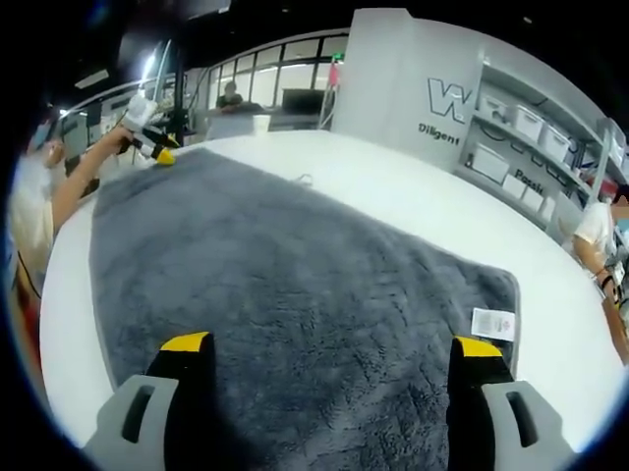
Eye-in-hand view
Of the two, pixel (253, 213) and the white label at (493, 322), which one is farther back? Tell me briefly. -> I think pixel (253, 213).
What's the depth of the towel at (285, 275) in this frame? Tell me briefly. -> It's 17.1 cm away.
Pixel (293, 153) is less than 76 cm from camera, true? Answer yes or no. -> yes
Is it pixel (214, 292) or pixel (401, 142) that's farther from the camera? Tell me briefly. -> That would be pixel (401, 142).
How much farther than pixel (344, 320) is pixel (362, 236) from the camera? Tell me briefly. -> 8.5 cm, approximately.
